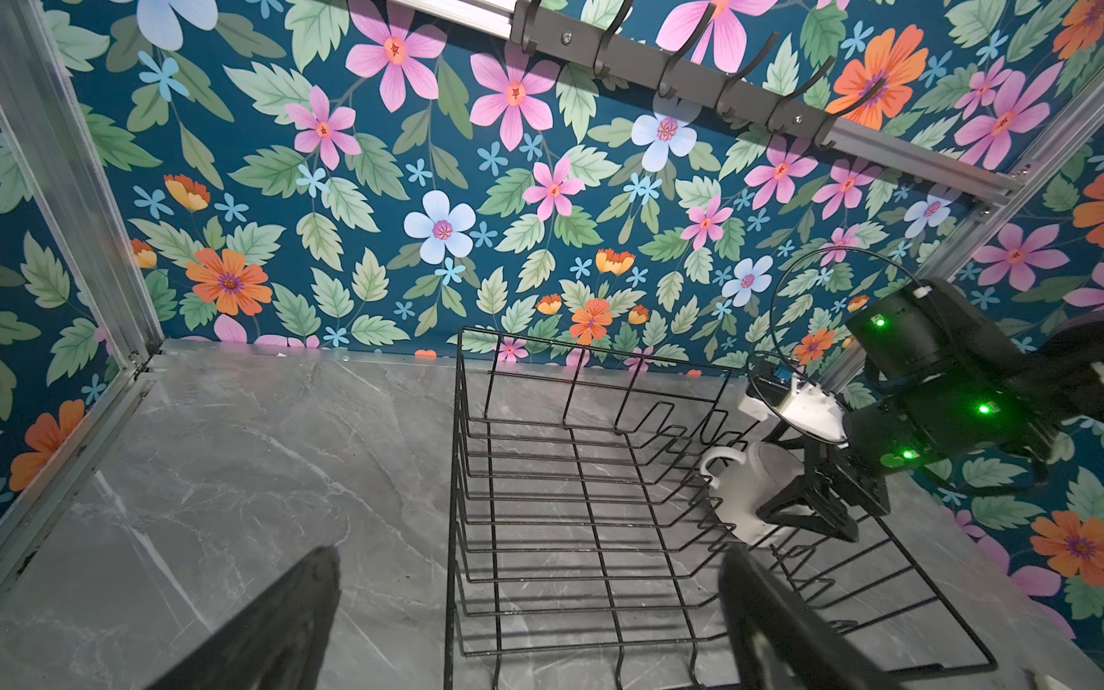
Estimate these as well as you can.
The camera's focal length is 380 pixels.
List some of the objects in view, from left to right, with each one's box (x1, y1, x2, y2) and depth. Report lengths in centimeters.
1. black wire dish rack: [443, 328, 996, 690], 42.7 cm
2. black hook rail: [510, 0, 876, 145], 35.1 cm

